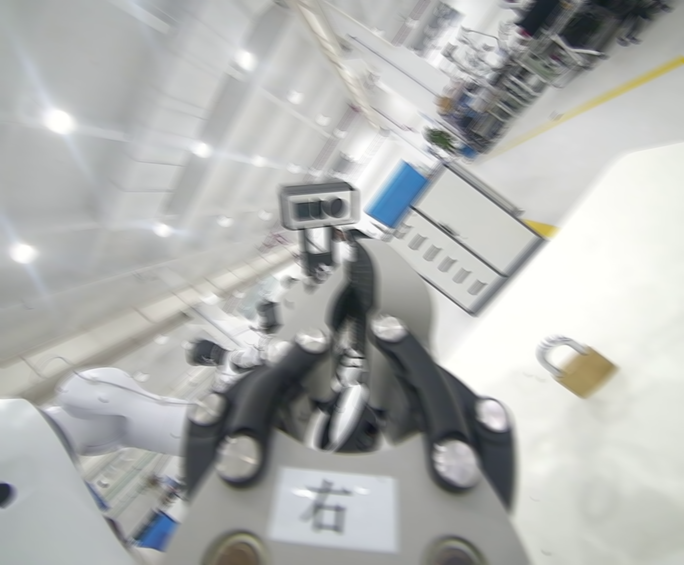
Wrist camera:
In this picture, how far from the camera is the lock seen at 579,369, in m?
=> 0.27 m.
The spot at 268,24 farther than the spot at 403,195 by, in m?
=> 0.95 m.
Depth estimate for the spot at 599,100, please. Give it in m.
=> 2.62 m.
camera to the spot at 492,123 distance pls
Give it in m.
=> 5.46 m.
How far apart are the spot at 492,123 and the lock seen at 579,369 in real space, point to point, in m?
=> 6.72 m.
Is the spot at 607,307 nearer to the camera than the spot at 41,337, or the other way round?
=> The spot at 607,307.
